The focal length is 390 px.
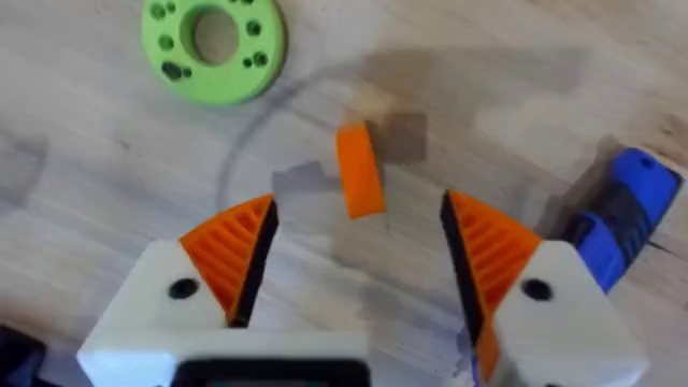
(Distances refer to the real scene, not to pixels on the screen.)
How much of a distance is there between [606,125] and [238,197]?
0.27 metres

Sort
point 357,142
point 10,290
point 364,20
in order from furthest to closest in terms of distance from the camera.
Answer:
point 10,290 > point 364,20 > point 357,142

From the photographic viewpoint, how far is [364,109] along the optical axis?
278mm

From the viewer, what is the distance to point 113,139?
28.6 cm

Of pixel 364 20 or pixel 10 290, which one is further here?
pixel 10 290

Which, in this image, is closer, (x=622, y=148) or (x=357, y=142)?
(x=357, y=142)

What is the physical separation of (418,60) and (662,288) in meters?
0.27

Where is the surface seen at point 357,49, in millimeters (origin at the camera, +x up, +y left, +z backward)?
(94, -6, -269)

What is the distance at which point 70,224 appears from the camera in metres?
0.30

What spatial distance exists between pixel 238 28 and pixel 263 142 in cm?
7.8

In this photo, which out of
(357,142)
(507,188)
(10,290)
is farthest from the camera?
(10,290)

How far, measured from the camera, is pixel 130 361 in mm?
90

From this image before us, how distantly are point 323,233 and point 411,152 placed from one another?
0.09 metres

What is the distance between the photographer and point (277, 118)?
281 millimetres

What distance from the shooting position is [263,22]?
246 millimetres

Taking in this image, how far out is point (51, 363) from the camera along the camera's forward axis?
0.34 m

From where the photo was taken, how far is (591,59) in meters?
0.27

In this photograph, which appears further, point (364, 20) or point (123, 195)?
point (123, 195)

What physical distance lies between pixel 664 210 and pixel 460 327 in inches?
6.54

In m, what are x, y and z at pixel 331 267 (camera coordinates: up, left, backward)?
(-0.062, 0.014, -0.310)

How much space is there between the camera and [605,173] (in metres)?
0.29

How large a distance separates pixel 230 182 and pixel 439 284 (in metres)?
0.18

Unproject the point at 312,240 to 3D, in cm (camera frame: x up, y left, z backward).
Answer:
(-4.0, 2.8, -30.4)
